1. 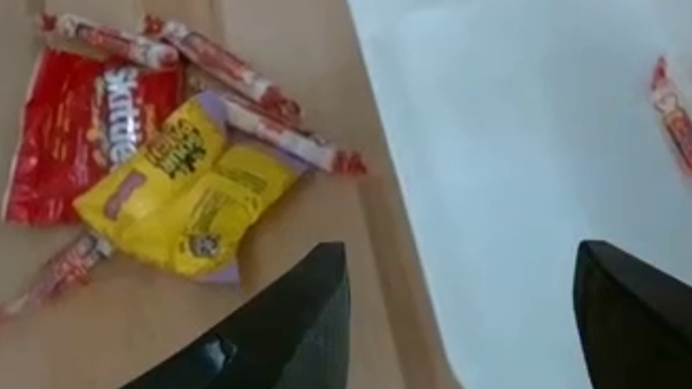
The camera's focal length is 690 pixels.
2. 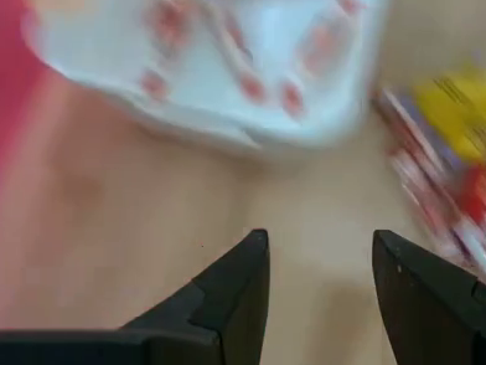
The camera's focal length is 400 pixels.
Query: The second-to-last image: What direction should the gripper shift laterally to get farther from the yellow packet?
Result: right
